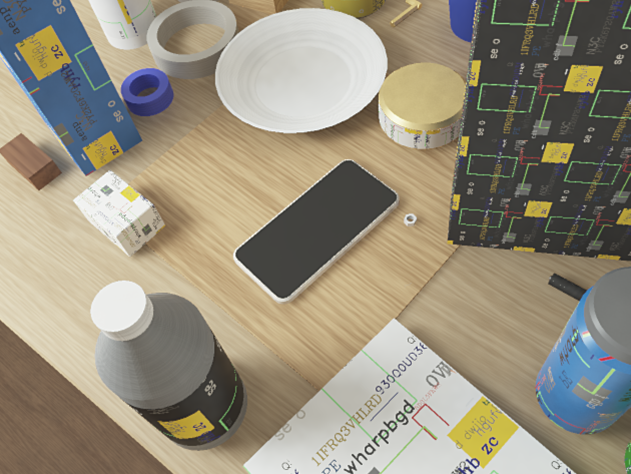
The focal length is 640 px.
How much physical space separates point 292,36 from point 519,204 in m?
0.33

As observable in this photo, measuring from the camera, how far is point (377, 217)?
55.4 cm

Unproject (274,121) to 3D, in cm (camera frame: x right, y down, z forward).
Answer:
(-3.9, -11.2, 61.9)

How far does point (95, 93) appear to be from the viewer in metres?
0.57

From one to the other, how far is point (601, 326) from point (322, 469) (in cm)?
21.5

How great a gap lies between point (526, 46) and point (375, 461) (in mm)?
288

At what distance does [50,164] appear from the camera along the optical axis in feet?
2.02

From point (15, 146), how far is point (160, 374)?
37.5 cm

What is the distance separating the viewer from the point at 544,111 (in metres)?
0.39

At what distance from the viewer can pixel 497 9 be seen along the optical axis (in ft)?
1.10

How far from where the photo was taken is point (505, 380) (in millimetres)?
478

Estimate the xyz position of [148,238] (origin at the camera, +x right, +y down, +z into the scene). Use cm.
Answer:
(-15.0, 0.1, 57.4)

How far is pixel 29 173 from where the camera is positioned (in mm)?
609

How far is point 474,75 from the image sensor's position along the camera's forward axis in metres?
0.38

